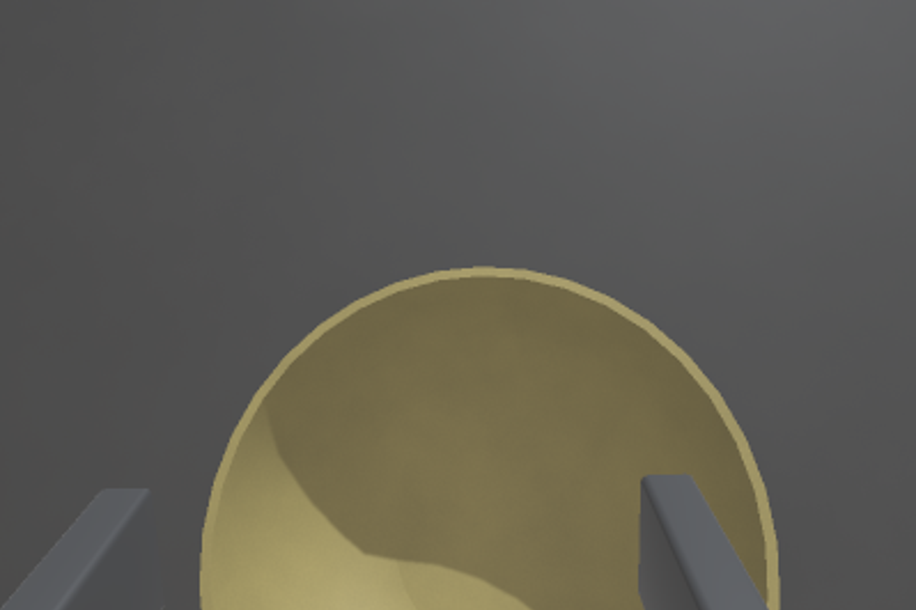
[INFO] Up/down (gripper camera) from the gripper axis to point [554, 127]: Up
[INFO] the bowl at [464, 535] left or right of hand: Right
[INFO] forward gap from fingertips along the gripper's pointing direction to the bowl: 0.13 m
[INFO] sideways offset of point [554, 127] from fingertips: Right: 0.05 m
[INFO] fingertips to point [554, 127] along approach axis: 0.22 m
